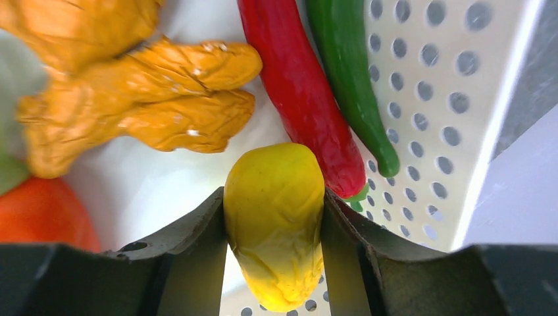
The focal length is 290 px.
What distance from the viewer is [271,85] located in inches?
5.17

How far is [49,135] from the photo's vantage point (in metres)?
0.10

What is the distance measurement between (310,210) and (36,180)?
108 millimetres

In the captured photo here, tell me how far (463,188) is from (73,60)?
15.6 centimetres

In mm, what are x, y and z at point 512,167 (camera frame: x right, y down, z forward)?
(250, 9, 300)

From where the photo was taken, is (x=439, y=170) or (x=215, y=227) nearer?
(x=215, y=227)

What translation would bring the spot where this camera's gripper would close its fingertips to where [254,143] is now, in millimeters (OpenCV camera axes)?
(-12, -26, 16)

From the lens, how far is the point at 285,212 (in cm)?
11.2

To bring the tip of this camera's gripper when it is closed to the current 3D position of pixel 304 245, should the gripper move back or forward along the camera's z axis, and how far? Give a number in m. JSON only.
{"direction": "back", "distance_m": 0.029}

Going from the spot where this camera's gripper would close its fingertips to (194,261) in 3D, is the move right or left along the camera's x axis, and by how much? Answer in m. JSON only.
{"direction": "left", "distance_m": 0.022}

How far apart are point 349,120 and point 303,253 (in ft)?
0.24

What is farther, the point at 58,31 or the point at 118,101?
the point at 118,101

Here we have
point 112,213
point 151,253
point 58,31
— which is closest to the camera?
point 151,253

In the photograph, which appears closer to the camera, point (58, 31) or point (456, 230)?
point (58, 31)

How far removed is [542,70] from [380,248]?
0.903ft

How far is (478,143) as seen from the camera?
0.346 ft

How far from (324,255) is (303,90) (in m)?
0.07

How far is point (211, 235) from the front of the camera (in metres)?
0.10

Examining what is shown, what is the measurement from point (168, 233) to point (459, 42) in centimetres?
11.5

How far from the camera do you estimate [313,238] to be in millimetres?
123

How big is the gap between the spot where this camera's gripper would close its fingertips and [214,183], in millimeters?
40

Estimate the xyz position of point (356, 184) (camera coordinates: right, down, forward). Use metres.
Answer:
(0.046, 0.015, 0.166)

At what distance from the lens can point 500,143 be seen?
0.27 m

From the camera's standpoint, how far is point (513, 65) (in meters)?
0.09

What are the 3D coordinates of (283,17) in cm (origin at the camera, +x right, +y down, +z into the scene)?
(0.2, -5.7, 11.3)

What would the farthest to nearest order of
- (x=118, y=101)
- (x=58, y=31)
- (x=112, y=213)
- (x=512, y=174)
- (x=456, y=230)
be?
(x=512, y=174) → (x=112, y=213) → (x=456, y=230) → (x=118, y=101) → (x=58, y=31)

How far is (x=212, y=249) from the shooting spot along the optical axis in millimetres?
98
